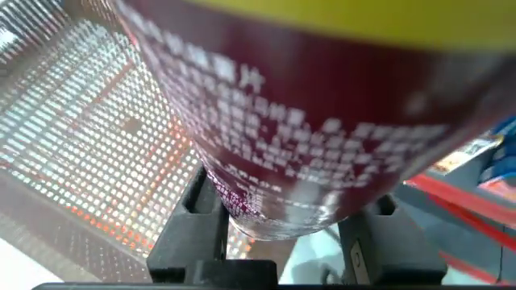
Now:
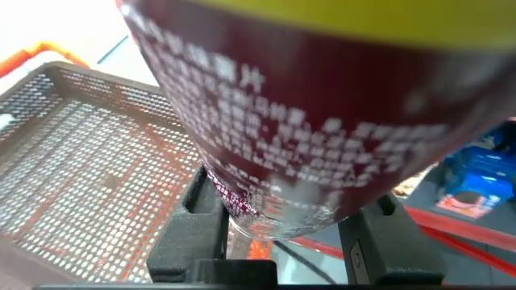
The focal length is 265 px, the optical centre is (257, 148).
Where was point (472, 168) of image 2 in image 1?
out of view
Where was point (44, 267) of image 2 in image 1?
[57, 213]
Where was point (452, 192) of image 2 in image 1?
[505, 177]
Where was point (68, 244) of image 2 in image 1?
[82, 191]
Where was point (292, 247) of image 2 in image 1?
hidden
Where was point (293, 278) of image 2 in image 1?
hidden
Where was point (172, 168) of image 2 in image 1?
hidden
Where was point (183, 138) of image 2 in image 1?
hidden
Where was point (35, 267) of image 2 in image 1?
[47, 214]
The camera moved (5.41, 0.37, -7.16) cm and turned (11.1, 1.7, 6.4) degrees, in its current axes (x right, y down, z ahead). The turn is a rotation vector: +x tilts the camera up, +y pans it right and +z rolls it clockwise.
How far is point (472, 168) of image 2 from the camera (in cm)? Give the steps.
Match in image 1: out of view, so can't triangulate
Estimated depth ≈ 60.7 cm
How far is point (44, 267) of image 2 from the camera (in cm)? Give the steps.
Match in image 1: (57, 213)
Lens distortion: small
Corrected for the turn = (57, 213) rotated by (-11.1, -1.7, -6.4) degrees = (40, 299)
Disparity in y = 299 - 267 = 32 px
Pixels from centre = 299 - 148 = 151 px
Depth = (focal length × move down - pixels from centre × move ahead) / disparity = (265 × 0.37 - 151 × (-7.16)) / 32 = (98.05 - (-1081.16)) / 32 = 1179.21 / 32 = 36.9 cm
